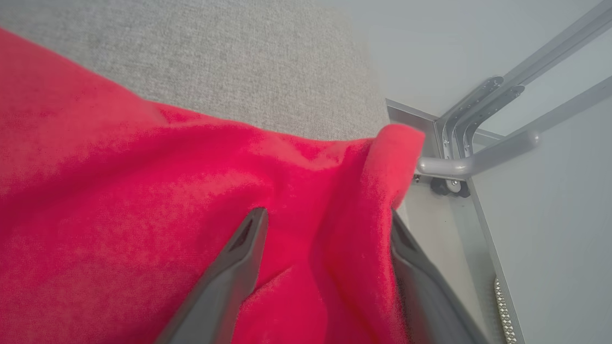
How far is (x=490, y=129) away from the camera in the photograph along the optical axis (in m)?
0.616

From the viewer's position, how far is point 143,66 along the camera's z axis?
0.404 feet

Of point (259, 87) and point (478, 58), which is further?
point (478, 58)

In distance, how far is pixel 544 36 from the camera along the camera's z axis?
45.8 centimetres

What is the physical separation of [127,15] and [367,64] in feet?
0.502

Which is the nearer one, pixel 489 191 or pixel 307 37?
pixel 307 37

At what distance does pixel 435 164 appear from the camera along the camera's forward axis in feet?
1.846

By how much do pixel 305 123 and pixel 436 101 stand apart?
573 millimetres

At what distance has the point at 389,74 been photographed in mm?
572

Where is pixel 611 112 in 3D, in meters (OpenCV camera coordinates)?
(0.451, -0.090, 0.367)

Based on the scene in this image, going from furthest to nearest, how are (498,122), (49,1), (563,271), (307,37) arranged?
(498,122) → (563,271) → (307,37) → (49,1)

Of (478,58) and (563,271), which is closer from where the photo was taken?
(563,271)

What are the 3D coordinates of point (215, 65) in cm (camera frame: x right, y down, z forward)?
(-4.5, -5.3, 14.0)

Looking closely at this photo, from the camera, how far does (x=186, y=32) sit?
14.3cm

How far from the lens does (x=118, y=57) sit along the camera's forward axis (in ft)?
0.394

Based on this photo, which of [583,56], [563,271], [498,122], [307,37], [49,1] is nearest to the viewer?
[49,1]

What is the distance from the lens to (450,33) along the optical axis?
0.481m

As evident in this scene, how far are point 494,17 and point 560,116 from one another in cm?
19.9

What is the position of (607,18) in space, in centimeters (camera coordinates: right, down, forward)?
(48.7, -25.1, 40.3)

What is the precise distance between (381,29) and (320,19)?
33.8 cm

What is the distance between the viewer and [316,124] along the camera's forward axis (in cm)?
15.2

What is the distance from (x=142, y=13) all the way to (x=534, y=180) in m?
0.567
